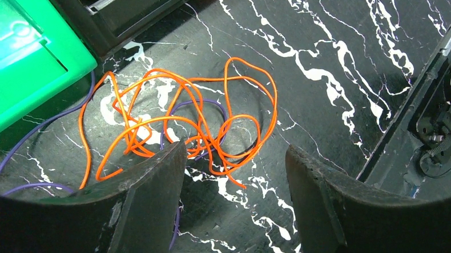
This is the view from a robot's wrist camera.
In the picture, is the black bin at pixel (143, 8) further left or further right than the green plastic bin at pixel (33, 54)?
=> right
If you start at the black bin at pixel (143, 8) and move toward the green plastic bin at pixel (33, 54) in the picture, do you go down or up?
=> down
